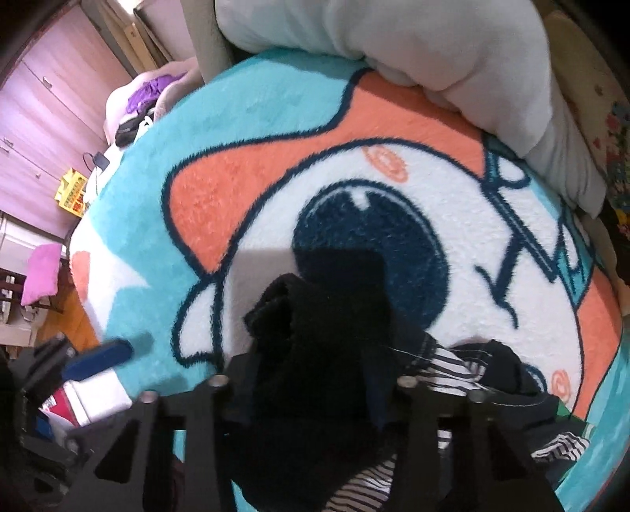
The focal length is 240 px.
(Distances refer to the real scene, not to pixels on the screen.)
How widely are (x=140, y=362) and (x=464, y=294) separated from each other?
0.741 feet

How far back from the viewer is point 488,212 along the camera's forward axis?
0.438 feet

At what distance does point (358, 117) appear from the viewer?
15.9cm

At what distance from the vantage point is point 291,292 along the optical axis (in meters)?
0.115

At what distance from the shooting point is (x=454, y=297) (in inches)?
4.99

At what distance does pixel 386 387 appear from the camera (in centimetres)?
7.6

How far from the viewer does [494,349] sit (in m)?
0.110

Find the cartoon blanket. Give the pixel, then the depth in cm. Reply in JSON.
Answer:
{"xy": [244, 134], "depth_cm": 16.1}

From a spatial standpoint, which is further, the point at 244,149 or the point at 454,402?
the point at 244,149

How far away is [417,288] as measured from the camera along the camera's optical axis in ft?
0.426

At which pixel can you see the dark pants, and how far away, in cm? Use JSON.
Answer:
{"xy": [319, 355], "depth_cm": 10.2}

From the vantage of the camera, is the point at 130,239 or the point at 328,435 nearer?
the point at 328,435

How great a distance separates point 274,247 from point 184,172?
10.0 cm

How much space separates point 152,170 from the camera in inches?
6.40

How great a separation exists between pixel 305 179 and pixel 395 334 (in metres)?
0.109

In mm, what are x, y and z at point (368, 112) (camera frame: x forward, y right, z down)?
(159, 46, -126)

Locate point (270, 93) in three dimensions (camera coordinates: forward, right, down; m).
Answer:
(0.170, -0.036, -0.157)

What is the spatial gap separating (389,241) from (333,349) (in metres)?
0.072

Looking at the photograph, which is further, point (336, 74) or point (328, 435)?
point (336, 74)
